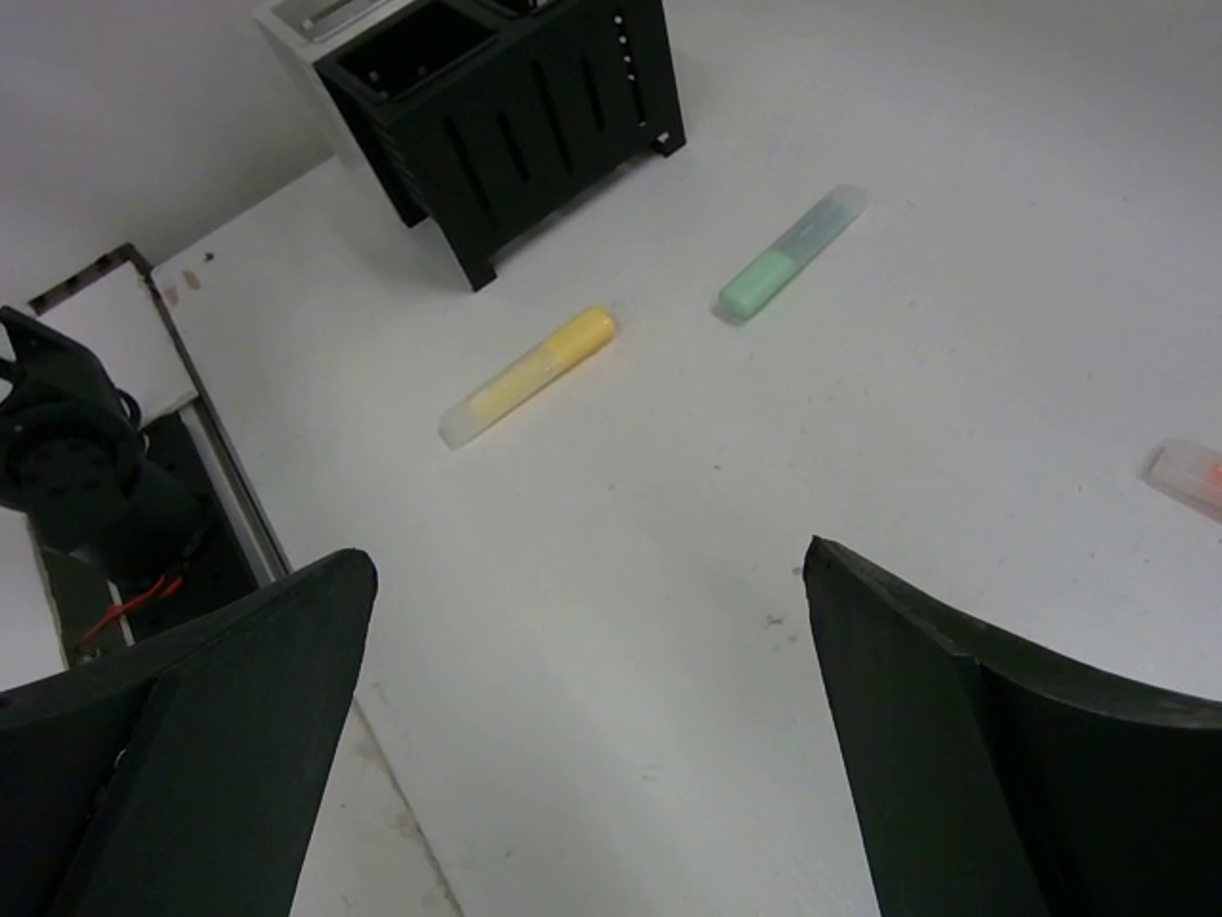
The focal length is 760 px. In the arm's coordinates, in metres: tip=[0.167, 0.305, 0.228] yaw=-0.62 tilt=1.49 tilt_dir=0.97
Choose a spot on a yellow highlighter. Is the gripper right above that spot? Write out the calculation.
Yellow highlighter: pixel (569, 344)
Where the gripper would land: (714, 788)
Gap right in the picture ≈ -0.061 m
Gap up in the picture ≈ 0.242 m
Picture right, in the arm's axes = (cos(yaw), sin(yaw)) = (cos(-0.62), sin(-0.62)) = (0.814, -0.581)
Picture up, in the arm's axes = (-sin(yaw), cos(yaw)) = (0.581, 0.814)
Move = gap right × picture right + gap up × picture up = -0.061 × (0.814, -0.581) + 0.242 × (0.581, 0.814) = (0.091, 0.232) m
New position = tip + move = (0.167, 0.305) + (0.091, 0.232) = (0.258, 0.537) m
Length of the move = √(0.091² + 0.232²) = 0.249 m
Lined up (within 0.02 m)? 0.249 ≥ 0.02, so no
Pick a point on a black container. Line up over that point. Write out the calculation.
Black container: pixel (485, 109)
Where the gripper would land: (714, 788)
Gap right in the picture ≈ -0.086 m
Gap up in the picture ≈ 0.339 m
Picture right, in the arm's axes = (cos(yaw), sin(yaw)) = (cos(-0.62), sin(-0.62)) = (0.814, -0.581)
Picture up, in the arm's axes = (-sin(yaw), cos(yaw)) = (0.581, 0.814)
Move = gap right × picture right + gap up × picture up = -0.086 × (0.814, -0.581) + 0.339 × (0.581, 0.814) = (0.127, 0.326) m
New position = tip + move = (0.167, 0.305) + (0.127, 0.326) = (0.294, 0.631) m
Length of the move = √(0.127² + 0.326²) = 0.350 m
Lined up already (within 0.02 m)? 0.350 ≥ 0.02, so no
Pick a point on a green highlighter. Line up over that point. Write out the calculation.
Green highlighter: pixel (833, 214)
Where the gripper would land: (714, 788)
Gap right in the picture ≈ 0.102 m
Gap up in the picture ≈ 0.315 m
Picture right, in the arm's axes = (cos(yaw), sin(yaw)) = (cos(-0.62), sin(-0.62)) = (0.814, -0.581)
Picture up, in the arm's axes = (-sin(yaw), cos(yaw)) = (0.581, 0.814)
Move = gap right × picture right + gap up × picture up = 0.102 × (0.814, -0.581) + 0.315 × (0.581, 0.814) = (0.266, 0.197) m
New position = tip + move = (0.167, 0.305) + (0.266, 0.197) = (0.433, 0.502) m
Length of the move = √(0.266² + 0.197²) = 0.331 m
Lined up already (within 0.02 m)? 0.331 ≥ 0.02, so no
